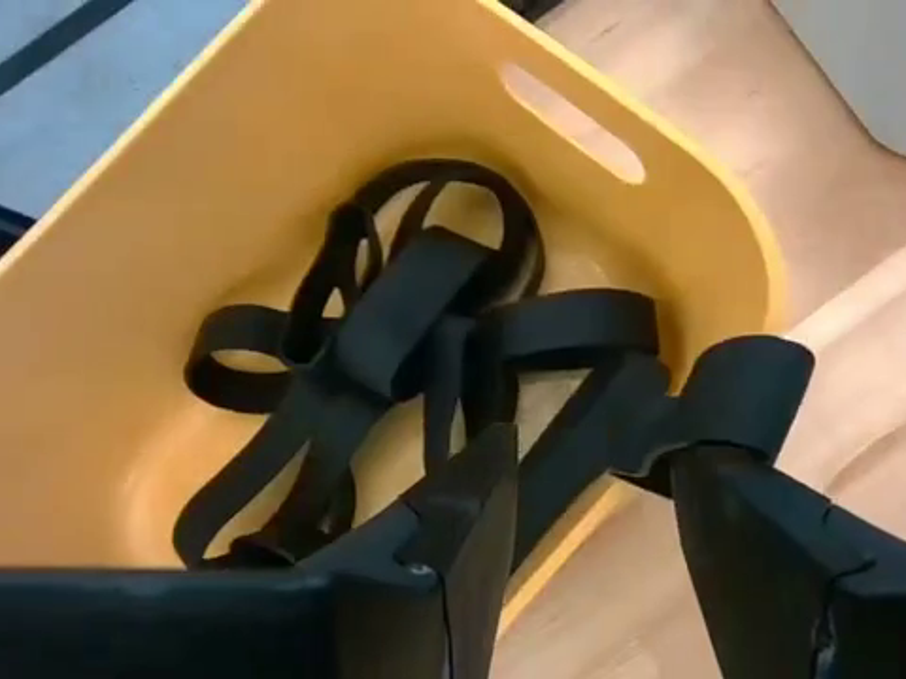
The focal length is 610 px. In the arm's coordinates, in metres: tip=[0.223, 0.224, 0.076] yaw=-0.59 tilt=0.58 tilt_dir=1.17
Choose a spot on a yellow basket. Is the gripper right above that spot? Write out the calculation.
Yellow basket: pixel (102, 300)
Going straight down, the gripper lands at: (604, 460)
Offset right in the image ~ -0.124 m
Offset up in the image ~ 0.038 m
Image right, in the arm's axes = (cos(yaw), sin(yaw)) = (cos(-0.59), sin(-0.59)) = (0.831, -0.556)
Image up, in the arm's axes = (-sin(yaw), cos(yaw)) = (0.556, 0.831)
Move = offset right * image right + offset up * image up = -0.124 * (0.831, -0.556) + 0.038 * (0.556, 0.831) = (-0.082, 0.101) m
Target = tip + move = (0.223, 0.224) + (-0.082, 0.101) = (0.141, 0.325) m
Length of the move = sqrt((-0.082)**2 + 0.101**2) = 0.130 m
Lined up (within 0.02 m)? 0.130 >= 0.02, so no
